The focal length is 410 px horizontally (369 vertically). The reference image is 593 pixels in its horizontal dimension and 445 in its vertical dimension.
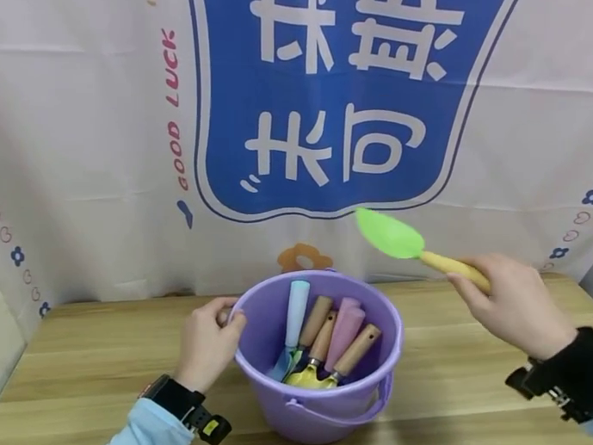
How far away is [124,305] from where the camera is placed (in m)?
0.751

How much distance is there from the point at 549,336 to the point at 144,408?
362 millimetres

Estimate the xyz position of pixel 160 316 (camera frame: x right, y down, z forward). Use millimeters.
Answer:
(-237, 181, 711)

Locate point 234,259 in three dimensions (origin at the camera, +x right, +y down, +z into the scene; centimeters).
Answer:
(-10.8, 7.2, 71.9)

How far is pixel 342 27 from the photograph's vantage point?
1.738 ft

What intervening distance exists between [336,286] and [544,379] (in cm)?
26.4

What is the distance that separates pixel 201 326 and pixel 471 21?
51.0 cm

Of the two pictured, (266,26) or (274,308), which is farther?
(274,308)

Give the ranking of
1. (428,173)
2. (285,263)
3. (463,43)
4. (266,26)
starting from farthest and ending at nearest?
1. (285,263)
2. (428,173)
3. (463,43)
4. (266,26)

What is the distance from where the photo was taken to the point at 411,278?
2.700 ft

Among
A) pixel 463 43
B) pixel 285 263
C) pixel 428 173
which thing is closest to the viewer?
pixel 463 43

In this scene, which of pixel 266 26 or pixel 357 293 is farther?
pixel 357 293

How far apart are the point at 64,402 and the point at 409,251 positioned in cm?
51.3

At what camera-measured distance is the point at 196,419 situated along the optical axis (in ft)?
1.291

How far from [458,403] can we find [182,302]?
492 millimetres

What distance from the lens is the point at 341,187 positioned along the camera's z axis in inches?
25.73

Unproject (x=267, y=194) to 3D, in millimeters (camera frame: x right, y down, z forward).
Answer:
(-44, -47, 626)

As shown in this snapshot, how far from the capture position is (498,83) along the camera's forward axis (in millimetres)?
566

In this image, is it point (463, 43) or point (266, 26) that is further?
point (463, 43)

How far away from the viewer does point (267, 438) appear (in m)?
0.542

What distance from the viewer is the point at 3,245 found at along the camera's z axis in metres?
0.619

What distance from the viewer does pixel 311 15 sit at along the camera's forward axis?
0.475m

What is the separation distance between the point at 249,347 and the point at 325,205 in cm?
26.7
